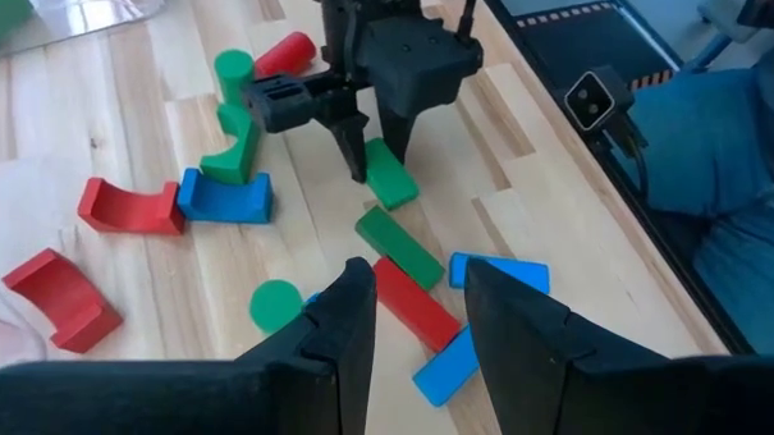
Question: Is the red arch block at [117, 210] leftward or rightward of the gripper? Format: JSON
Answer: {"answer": "left"}

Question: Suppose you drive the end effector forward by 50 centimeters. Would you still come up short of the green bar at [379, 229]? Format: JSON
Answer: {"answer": false}

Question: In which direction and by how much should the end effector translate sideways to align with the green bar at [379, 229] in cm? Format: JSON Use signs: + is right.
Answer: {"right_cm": -1.3}

